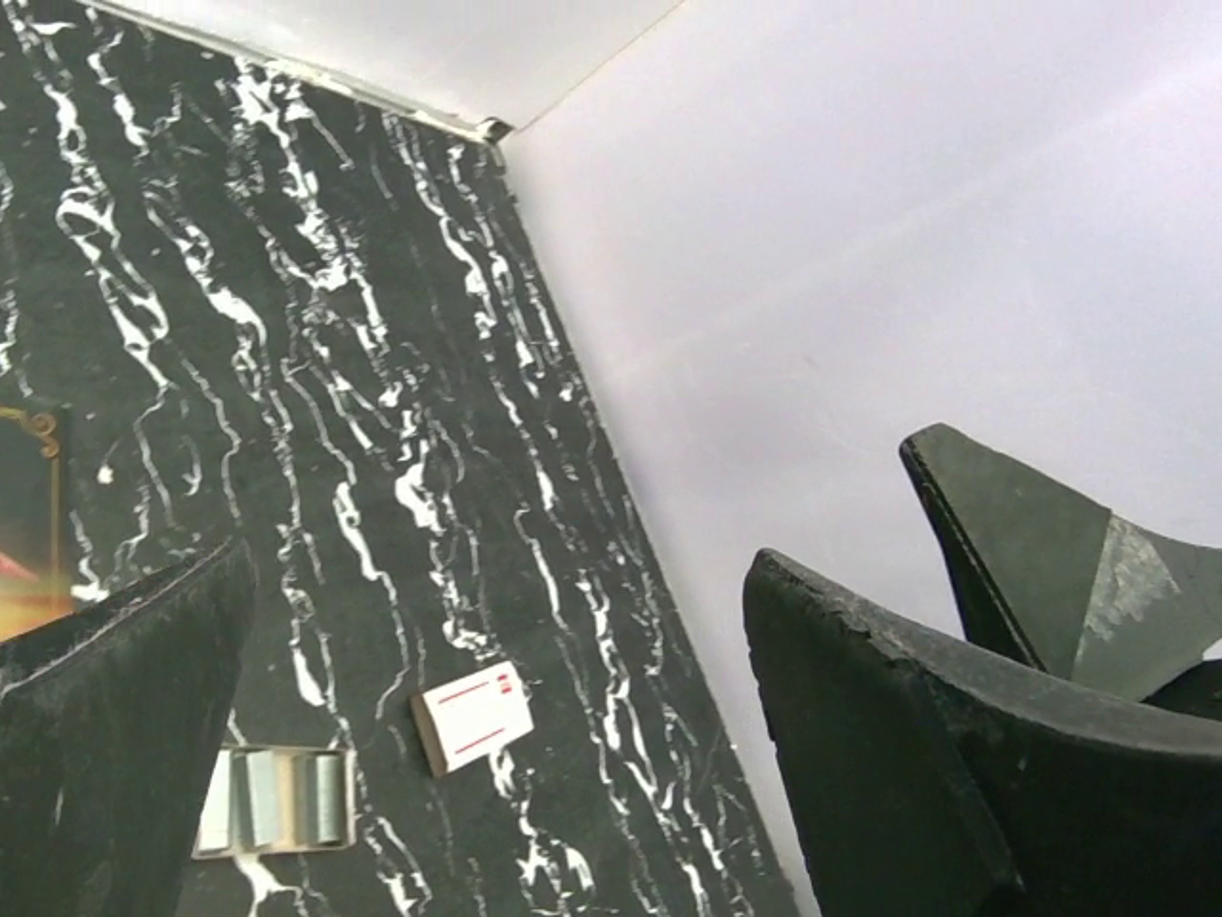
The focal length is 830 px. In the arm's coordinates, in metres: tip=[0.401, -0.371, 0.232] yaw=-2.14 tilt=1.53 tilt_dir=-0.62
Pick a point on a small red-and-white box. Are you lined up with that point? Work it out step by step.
Small red-and-white box: at (470, 715)
Where the gripper would land, going straight down: (11, 783)
Gap right in the image ≈ 0.195 m
Gap up in the image ≈ 0.070 m
Image right, in the arm's axes = (cos(yaw), sin(yaw)) = (cos(-2.14), sin(-2.14)) = (-0.539, -0.842)
Image up, in the arm's axes = (-sin(yaw), cos(yaw)) = (0.842, -0.539)
Move = gap right · image right + gap up · image up = 0.195 · (-0.539, -0.842) + 0.070 · (0.842, -0.539) = (-0.046, -0.202) m
Target = tip + move = (0.401, -0.371) + (-0.046, -0.202) = (0.355, -0.573) m
Length of the move = √((-0.046)² + (-0.202)²) = 0.207 m
Lined up (within 0.02 m)? 0.207 ≥ 0.02, so no
